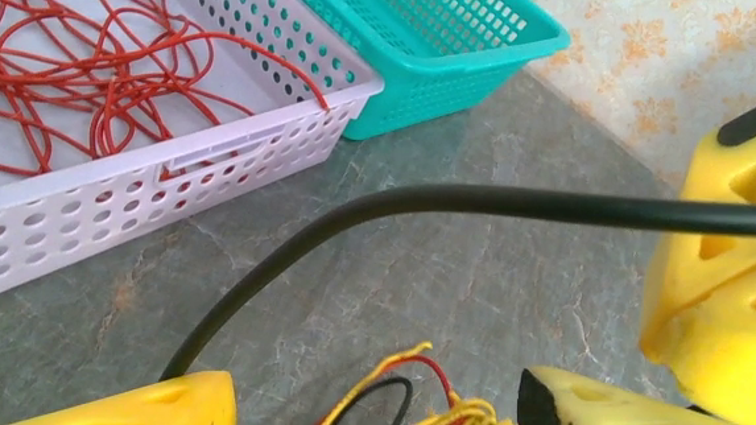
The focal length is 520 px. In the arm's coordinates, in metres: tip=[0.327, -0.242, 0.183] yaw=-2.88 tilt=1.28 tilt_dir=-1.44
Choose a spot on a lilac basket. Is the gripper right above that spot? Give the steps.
Lilac basket: at (145, 196)
Going straight down, the gripper lands at: (369, 396)
Offset right in the picture ≈ -0.069 m
Offset up in the picture ≈ 0.142 m
Picture right, in the arm's axes = (cos(yaw), sin(yaw)) = (cos(-2.88), sin(-2.88)) = (-0.966, -0.259)
Picture up, in the arm's axes = (-sin(yaw), cos(yaw)) = (0.259, -0.966)
Move = offset right × picture right + offset up × picture up = -0.069 × (-0.966, -0.259) + 0.142 × (0.259, -0.966) = (0.103, -0.119) m
New position = tip + move = (0.327, -0.242) + (0.103, -0.119) = (0.430, -0.361) m
Length of the move = √(0.103² + (-0.119)²) = 0.157 m
Lined up (within 0.02 m)? 0.157 ≥ 0.02, so no
